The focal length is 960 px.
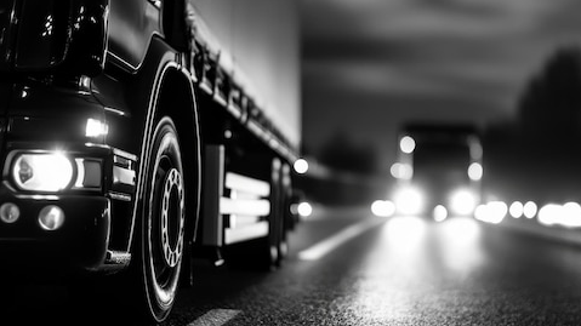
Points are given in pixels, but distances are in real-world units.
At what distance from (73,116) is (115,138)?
0.38m

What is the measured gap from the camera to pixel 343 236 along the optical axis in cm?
1886

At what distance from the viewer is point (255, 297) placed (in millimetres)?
7707

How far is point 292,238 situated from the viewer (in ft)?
58.3

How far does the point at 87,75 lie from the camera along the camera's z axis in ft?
15.0

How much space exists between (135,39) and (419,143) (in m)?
34.5

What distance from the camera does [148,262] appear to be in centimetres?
543

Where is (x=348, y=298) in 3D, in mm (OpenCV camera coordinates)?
(476, 1110, 7829)

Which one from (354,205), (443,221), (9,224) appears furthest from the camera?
(354,205)

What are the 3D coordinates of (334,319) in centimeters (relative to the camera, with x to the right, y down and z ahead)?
(30, 106, 652)

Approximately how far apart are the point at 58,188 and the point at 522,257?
438 inches

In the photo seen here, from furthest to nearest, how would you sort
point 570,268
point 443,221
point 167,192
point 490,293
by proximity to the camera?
point 443,221
point 570,268
point 490,293
point 167,192

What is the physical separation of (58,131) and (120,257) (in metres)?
0.77

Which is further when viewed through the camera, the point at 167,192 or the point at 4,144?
the point at 167,192

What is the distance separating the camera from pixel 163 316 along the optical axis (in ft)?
19.2

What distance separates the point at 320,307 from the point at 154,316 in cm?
188

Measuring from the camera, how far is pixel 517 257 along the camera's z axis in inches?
568

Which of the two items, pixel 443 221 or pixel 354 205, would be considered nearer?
pixel 443 221

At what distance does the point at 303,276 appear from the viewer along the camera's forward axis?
31.9ft

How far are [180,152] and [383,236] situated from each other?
46.3ft

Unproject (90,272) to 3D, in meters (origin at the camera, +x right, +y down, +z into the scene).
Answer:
(-0.95, 0.52, 4.56)

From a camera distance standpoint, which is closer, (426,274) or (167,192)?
(167,192)

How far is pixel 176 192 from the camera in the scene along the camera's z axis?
19.5 feet
